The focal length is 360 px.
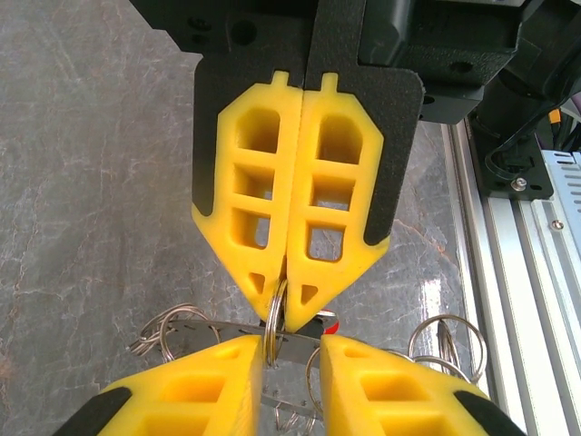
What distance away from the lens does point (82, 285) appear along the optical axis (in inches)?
12.15

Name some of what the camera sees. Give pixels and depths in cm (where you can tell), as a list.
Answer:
- table (92, 182): 36.9 cm
- flat metal strip (221, 330)

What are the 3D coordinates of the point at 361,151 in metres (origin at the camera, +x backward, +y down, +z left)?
(-0.083, -0.016, -0.018)

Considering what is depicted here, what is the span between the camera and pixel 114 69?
0.47m

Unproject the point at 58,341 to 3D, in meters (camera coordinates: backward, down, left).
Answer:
(-0.283, 0.099, 0.182)

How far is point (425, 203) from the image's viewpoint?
354 millimetres

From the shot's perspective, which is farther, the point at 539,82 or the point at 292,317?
the point at 539,82

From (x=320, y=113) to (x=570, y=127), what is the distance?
45.7cm

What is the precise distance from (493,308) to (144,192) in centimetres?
34.1

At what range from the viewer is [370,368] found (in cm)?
7.2

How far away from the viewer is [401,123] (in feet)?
0.26

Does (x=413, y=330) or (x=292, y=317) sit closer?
(x=292, y=317)

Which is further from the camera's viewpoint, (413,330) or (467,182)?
(467,182)

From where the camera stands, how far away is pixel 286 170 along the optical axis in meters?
0.09

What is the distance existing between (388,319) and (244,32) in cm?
26.0

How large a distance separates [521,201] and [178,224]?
0.34 metres

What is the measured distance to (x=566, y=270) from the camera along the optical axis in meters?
0.32

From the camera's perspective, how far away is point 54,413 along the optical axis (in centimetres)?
25.6
